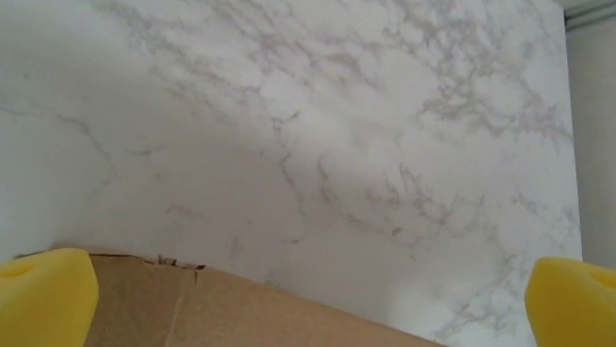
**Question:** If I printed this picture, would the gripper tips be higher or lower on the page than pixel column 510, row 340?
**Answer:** higher

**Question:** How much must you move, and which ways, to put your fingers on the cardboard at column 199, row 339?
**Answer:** 7.1 cm to the left, 17.5 cm down, 11.1 cm forward

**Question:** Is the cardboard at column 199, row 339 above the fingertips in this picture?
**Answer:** no

